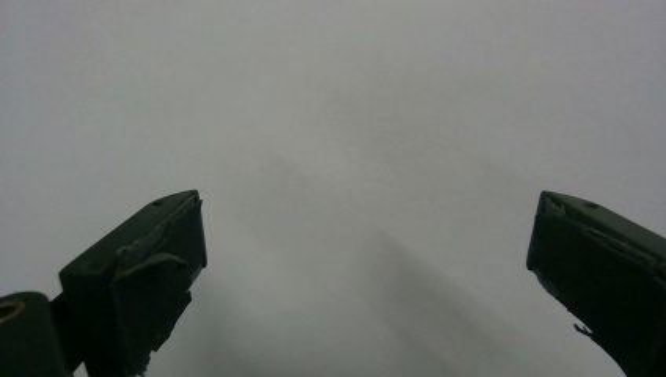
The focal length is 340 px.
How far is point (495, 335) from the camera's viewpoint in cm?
13.5

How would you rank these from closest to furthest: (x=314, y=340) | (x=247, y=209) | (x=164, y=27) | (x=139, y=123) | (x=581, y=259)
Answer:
(x=581, y=259) < (x=314, y=340) < (x=247, y=209) < (x=139, y=123) < (x=164, y=27)

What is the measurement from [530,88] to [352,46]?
9.8 centimetres

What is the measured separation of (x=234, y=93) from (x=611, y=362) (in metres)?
0.210

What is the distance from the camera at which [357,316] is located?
14.2cm

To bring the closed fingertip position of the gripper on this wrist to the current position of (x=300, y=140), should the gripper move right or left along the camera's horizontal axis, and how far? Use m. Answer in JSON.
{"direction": "left", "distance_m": 0.025}

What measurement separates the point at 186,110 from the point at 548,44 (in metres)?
0.203

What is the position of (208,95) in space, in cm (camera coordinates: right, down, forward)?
(-7.0, -5.2, 19.2)

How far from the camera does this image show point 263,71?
0.195 metres

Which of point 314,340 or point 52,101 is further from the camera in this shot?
point 52,101

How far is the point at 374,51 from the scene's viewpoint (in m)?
0.193

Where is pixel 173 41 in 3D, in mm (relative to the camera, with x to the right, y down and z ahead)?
(-98, -91, 210)

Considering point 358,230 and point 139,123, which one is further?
point 139,123

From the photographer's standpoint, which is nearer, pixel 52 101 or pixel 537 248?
pixel 537 248

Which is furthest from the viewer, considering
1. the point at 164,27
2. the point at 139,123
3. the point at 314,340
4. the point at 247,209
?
the point at 164,27

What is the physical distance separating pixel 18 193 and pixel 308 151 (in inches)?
6.08

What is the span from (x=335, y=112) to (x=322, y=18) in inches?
2.72

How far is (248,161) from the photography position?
0.173 metres

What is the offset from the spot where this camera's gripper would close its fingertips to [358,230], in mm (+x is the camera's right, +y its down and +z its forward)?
(3, 13, 43)

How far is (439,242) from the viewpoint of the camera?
151 millimetres

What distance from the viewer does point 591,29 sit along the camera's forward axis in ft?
0.614

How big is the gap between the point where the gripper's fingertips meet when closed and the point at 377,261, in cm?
4.7

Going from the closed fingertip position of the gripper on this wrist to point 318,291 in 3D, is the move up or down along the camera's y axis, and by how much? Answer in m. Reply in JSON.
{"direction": "down", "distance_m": 0.038}

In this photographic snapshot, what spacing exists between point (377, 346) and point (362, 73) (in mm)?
137

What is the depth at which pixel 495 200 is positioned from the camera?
0.155 metres

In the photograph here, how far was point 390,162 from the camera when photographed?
0.167 m

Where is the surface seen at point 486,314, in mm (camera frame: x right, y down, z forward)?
(63, 52, 138)
